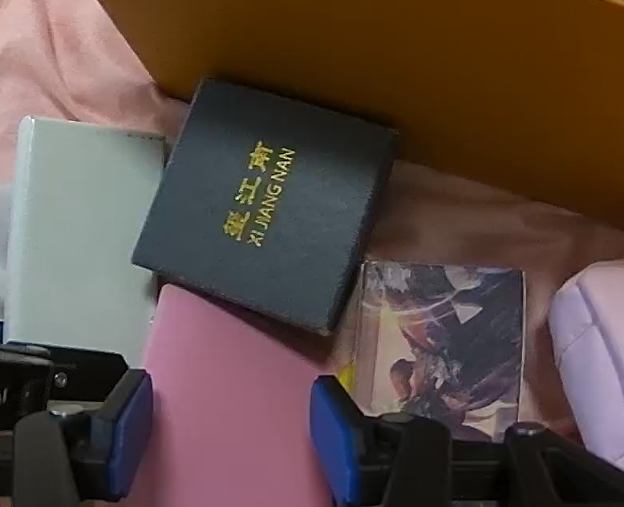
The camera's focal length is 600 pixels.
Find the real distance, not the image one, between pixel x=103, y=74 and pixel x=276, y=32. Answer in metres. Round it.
0.10m

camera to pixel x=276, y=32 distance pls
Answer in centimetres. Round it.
17cm

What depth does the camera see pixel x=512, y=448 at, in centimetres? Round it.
9cm

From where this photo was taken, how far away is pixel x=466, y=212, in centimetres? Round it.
22cm

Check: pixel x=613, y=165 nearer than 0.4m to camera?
yes

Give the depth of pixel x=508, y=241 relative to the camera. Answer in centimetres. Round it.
22cm

